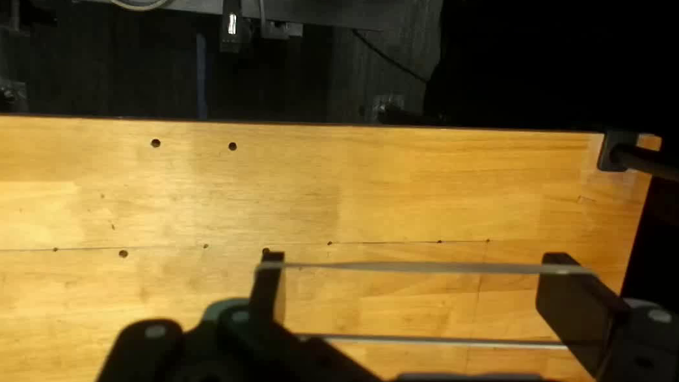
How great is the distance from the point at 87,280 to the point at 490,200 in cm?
49.1

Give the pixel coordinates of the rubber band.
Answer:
(425,267)

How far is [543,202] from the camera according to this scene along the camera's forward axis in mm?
629

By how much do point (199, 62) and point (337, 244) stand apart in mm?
819

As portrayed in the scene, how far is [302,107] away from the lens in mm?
1302

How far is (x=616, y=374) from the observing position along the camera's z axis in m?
0.089

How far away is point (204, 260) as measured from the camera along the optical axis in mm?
553

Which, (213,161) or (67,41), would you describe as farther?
(67,41)

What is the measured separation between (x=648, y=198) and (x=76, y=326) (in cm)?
75.0

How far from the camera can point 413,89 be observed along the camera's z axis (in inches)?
53.08

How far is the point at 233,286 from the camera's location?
0.571m

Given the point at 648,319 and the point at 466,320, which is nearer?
the point at 648,319

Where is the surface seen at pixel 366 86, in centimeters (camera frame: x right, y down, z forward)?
(7.3, -28.6, 132.0)

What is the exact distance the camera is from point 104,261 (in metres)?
0.527

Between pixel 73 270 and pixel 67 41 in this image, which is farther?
pixel 67 41

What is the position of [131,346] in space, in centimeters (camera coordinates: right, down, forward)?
(-4.4, 3.3, 10.0)

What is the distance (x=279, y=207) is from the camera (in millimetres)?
554

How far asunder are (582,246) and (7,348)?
0.732 meters
